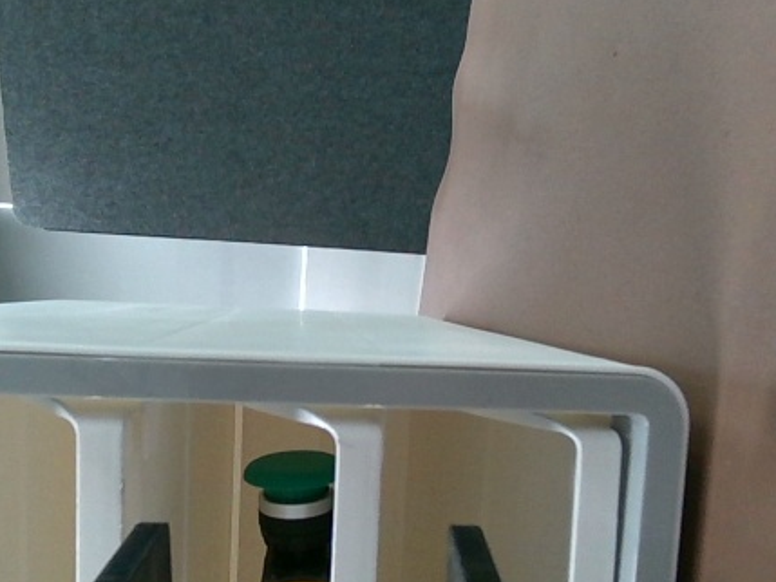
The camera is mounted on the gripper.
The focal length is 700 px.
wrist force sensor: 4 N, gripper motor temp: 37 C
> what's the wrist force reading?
The wrist force sensor reads 4 N.
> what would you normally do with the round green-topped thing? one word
Press
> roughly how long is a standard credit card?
About 8.5 cm
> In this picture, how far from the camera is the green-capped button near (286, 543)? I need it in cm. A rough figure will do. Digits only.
26
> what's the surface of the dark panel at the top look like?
It's dark grey with a fine, speckled, felt-like texture.
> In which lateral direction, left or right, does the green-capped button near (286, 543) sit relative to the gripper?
left
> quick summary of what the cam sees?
A white shelf-like unit with a rounded corner and uprights, a green-topped black object inside it, a dark grey panel behind and a pinkish-beige surface on the right.
